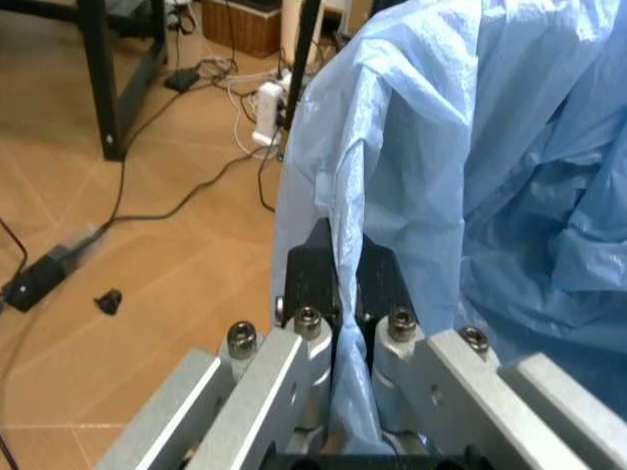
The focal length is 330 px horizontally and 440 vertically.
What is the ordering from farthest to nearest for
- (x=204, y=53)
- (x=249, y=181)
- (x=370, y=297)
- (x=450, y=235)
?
(x=204, y=53) > (x=249, y=181) > (x=450, y=235) > (x=370, y=297)

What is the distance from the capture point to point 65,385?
0.572 m

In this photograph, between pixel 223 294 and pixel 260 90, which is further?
pixel 260 90

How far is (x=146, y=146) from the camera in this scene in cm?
107.8

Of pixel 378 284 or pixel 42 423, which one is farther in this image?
pixel 42 423

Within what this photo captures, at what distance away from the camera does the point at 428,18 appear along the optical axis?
11.3cm

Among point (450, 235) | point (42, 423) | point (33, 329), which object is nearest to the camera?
point (450, 235)

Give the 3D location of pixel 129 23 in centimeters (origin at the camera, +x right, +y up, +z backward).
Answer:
(-83.9, 72.2, -146.3)

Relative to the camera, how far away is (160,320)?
0.688 meters

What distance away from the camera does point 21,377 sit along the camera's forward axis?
0.568 m

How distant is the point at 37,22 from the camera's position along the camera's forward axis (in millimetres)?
1546

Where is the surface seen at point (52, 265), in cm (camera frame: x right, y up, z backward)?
(-56.1, -4.9, -68.4)

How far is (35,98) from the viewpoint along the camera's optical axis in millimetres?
1138

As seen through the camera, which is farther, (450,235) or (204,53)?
(204,53)

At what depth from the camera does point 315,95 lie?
0.128 meters

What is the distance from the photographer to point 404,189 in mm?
135

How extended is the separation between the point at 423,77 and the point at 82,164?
1127 mm

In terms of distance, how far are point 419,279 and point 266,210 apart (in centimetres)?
86.9

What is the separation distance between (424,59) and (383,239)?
0.057 metres

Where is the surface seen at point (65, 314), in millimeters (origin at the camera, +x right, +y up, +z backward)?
(-510, -123, -655)

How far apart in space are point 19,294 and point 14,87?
86.9cm

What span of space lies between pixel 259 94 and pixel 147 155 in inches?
16.26

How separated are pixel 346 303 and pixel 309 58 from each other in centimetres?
189.2
